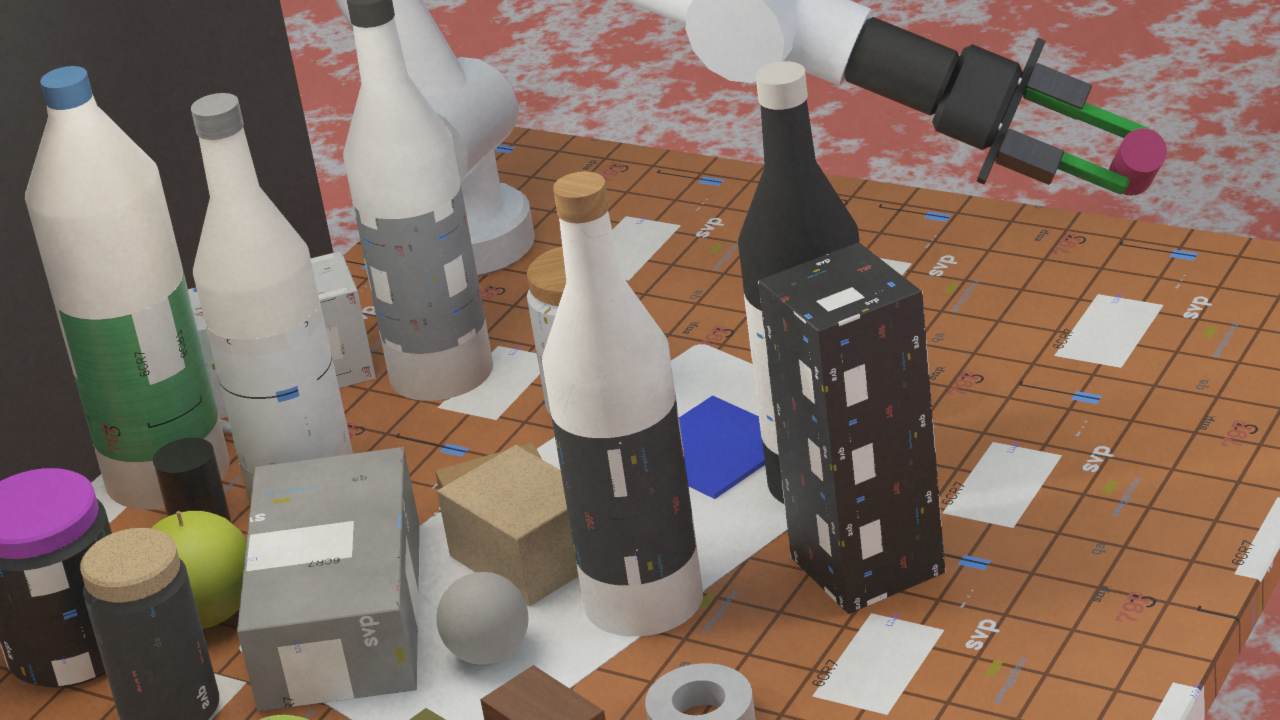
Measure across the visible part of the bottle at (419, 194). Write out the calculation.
Actual size ≈ 7.4 cm
Edges: (354, 208), (460, 186)
Apparent size = √((460 − 354)² + (208 − 186)²) = 108 px
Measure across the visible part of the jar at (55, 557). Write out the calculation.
Actual size ≈ 13.6 cm
Edges: (55, 686), (56, 469)
Apparent size = √((56 − 55)² + (686 − 469)²) = 217 px
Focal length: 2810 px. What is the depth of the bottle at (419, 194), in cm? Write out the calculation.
Distance from the camera = focal length × actual size / apparent size = 2810 × 7.4 / 108 = 192.5 cm
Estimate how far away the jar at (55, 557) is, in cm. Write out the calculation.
Distance from the camera = focal length × actual size / apparent size = 2810 × 13.6 / 217 = 176.1 cm
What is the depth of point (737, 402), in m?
1.948
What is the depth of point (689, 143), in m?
3.640
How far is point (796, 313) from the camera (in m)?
1.644
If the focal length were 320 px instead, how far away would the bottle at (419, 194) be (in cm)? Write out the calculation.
Distance from the camera = focal length × actual size / apparent size = 320 × 7.4 / 108 = 21.9 cm
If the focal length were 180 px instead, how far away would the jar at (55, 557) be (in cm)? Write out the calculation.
Distance from the camera = focal length × actual size / apparent size = 180 × 13.6 / 217 = 11.3 cm
